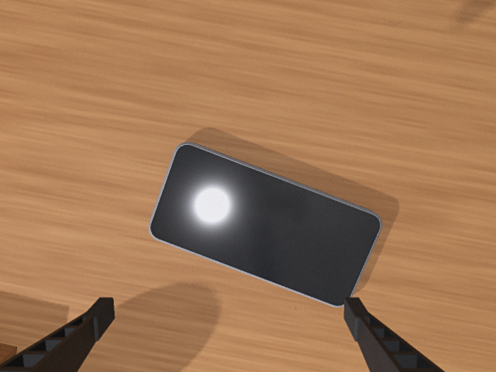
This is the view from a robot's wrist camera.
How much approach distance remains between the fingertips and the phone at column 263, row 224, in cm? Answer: About 9.2 centimetres along the axis.
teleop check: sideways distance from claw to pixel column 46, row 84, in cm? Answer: Estimate: 12.9 centimetres to the left.
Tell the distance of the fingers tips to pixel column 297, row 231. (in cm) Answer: Around 9.9 centimetres, I'd say.
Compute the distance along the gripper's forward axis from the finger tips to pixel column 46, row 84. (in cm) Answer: 10.6 centimetres.
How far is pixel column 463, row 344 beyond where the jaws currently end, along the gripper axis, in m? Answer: Roughly 0.094 metres ahead of the tips.
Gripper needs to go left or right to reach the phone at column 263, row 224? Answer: Right, judging by the image.
